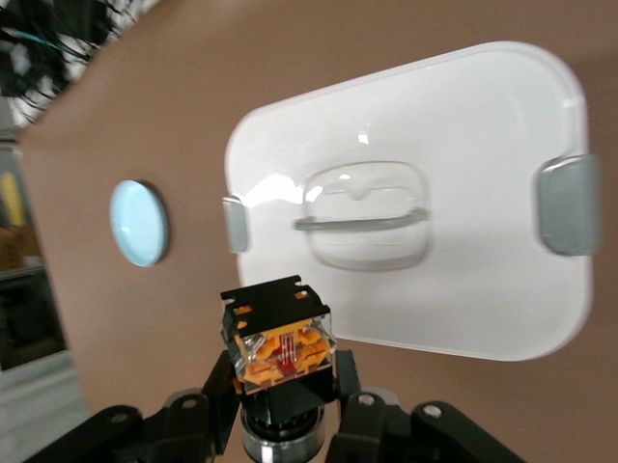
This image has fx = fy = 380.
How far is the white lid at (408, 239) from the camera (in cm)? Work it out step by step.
Actual span ≈ 23.8 cm
Endpoints: (404, 65), (411, 348)
Apparent span = sqrt((411 - 404)^2 + (348 - 65)^2) = 283 px
Depth = focal length * actual span / apparent span = 380 * 23.8 / 283 = 32.0 cm
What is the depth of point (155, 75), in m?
0.708
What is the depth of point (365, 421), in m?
0.105
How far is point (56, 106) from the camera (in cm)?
95.6
